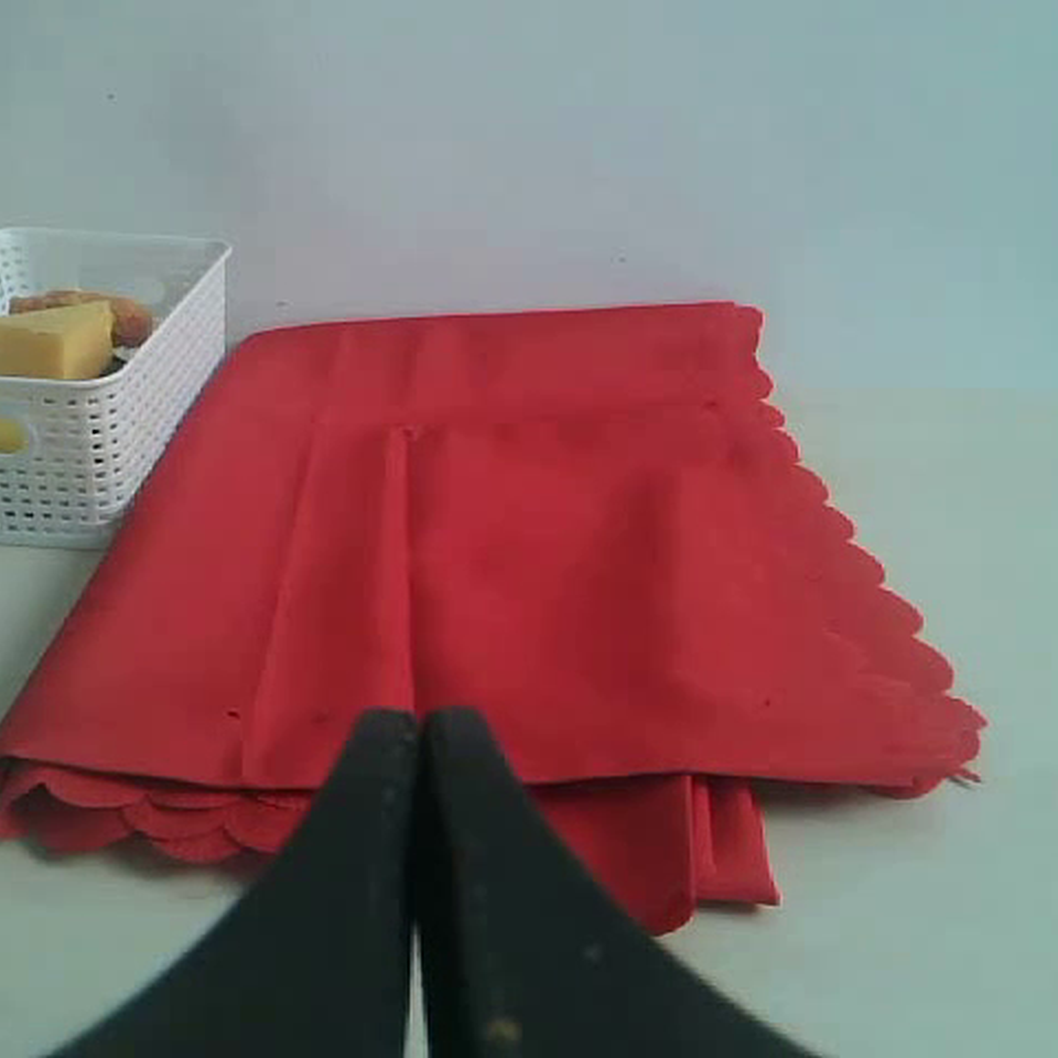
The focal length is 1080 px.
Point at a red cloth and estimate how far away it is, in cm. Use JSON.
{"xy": [549, 532], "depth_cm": 51.3}
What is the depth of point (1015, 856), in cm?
35.9
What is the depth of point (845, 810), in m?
0.375
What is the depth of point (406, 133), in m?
0.621
